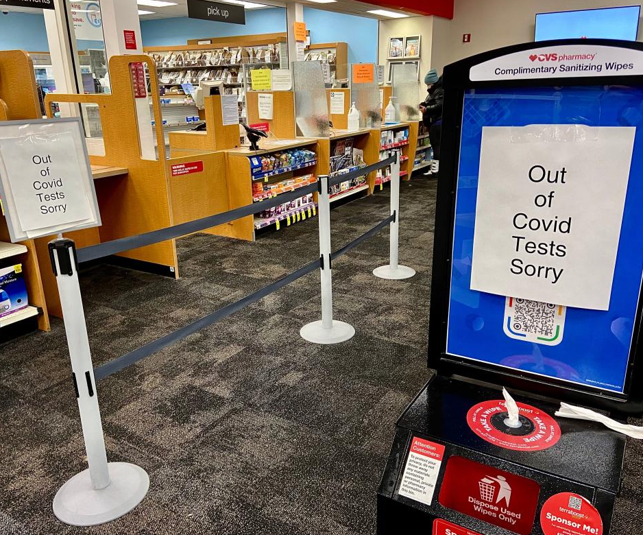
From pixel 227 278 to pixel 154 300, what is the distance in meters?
0.64

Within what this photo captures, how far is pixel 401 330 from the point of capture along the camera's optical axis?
3.29m

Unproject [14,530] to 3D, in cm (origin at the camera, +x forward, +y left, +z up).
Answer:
(179, 107, -92)

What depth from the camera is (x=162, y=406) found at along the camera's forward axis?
2.53 meters

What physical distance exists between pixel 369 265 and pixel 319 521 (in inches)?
115

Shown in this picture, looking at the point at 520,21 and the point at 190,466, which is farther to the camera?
the point at 520,21

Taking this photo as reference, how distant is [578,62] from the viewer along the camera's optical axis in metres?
1.19

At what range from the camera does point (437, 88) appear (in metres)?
7.51

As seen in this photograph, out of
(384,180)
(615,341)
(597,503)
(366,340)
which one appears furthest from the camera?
(384,180)

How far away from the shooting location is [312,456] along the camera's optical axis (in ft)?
6.99

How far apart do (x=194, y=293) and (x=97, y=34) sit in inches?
127

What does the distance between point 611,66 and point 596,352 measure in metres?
0.71

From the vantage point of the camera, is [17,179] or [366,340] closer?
[17,179]

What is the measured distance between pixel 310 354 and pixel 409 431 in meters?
1.67

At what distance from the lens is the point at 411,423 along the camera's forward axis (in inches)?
54.0

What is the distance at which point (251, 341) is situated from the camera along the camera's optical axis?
318 cm

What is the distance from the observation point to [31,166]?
2.03m

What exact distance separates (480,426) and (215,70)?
37.3 ft

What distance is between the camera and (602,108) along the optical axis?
1.21 m

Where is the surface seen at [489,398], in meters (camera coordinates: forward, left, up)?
(1.46, -0.48, -0.37)

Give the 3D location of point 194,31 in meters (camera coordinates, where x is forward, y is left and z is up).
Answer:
(15.28, 3.78, 7.00)

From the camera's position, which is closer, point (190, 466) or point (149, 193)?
point (190, 466)

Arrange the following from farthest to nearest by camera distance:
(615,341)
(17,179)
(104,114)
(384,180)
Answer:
1. (384,180)
2. (104,114)
3. (17,179)
4. (615,341)
